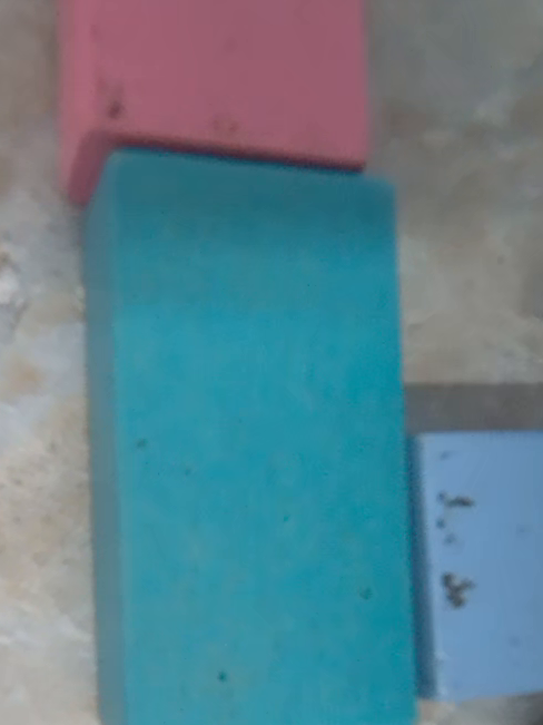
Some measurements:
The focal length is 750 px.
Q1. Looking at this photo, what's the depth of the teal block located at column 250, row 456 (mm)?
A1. 76mm

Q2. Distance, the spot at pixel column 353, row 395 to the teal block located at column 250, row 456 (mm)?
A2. 13mm

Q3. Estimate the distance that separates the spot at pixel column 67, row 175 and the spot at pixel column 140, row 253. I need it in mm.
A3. 16mm

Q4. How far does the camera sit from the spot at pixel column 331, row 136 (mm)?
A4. 88mm

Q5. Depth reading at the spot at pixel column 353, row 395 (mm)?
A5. 82mm

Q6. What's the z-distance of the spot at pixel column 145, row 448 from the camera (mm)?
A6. 72mm

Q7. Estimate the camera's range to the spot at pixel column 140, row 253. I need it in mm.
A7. 76mm

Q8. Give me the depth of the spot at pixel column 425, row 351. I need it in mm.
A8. 104mm

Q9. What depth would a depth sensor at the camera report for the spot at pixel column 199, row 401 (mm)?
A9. 75mm

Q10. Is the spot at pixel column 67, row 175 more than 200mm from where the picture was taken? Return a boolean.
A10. false

